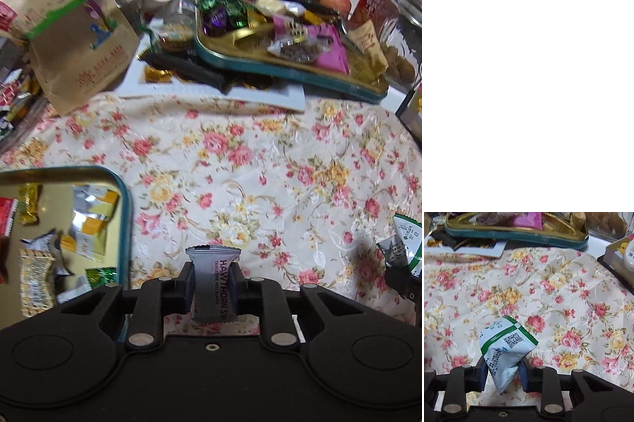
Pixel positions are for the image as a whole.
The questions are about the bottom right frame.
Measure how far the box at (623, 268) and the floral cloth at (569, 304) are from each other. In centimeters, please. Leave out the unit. 13.4
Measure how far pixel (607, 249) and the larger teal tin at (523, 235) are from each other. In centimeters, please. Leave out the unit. 16.3
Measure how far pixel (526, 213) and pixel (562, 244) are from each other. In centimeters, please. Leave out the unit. 9.4
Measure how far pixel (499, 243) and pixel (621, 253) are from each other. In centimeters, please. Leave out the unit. 23.9
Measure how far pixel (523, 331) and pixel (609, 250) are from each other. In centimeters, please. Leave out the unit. 26.0
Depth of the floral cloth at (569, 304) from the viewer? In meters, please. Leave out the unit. 0.263
